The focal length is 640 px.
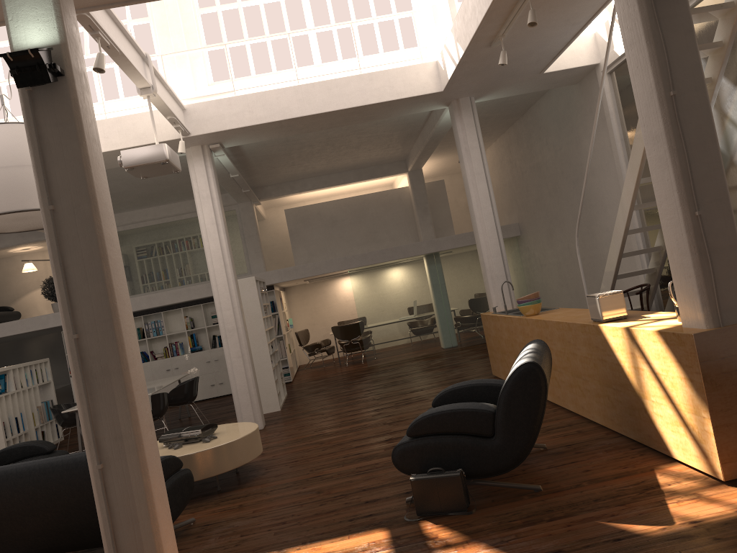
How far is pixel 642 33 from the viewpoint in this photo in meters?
5.03

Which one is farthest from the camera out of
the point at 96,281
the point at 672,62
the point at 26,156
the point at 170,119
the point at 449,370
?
the point at 449,370

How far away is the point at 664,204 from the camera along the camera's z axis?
17.0 ft

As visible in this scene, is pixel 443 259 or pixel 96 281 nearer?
pixel 96 281

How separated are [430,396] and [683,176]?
6.76 m

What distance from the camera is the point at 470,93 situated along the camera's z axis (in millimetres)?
11097

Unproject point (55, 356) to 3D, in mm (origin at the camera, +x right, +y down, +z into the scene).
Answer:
(-10192, 2586, 20754)

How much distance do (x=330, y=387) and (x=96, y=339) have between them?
33.0ft

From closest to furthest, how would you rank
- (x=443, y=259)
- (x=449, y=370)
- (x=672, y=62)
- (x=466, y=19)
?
(x=672, y=62)
(x=466, y=19)
(x=449, y=370)
(x=443, y=259)

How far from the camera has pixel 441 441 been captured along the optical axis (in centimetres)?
559

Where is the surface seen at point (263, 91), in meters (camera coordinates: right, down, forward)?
(-1.72, -3.01, 10.40)

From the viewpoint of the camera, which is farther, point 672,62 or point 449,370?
point 449,370

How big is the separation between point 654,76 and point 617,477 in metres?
3.31

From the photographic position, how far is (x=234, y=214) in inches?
690

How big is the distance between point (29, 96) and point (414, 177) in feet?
44.8

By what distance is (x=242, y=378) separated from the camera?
10881 millimetres

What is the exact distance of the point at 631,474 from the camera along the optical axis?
17.9ft

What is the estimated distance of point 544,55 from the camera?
32.2 ft

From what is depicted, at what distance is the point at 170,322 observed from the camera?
17.0m

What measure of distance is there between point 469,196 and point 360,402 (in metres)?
4.23

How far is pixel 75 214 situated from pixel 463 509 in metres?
3.85

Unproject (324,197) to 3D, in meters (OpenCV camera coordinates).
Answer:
(-1.48, -2.64, 21.36)

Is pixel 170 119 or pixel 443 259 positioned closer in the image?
pixel 170 119
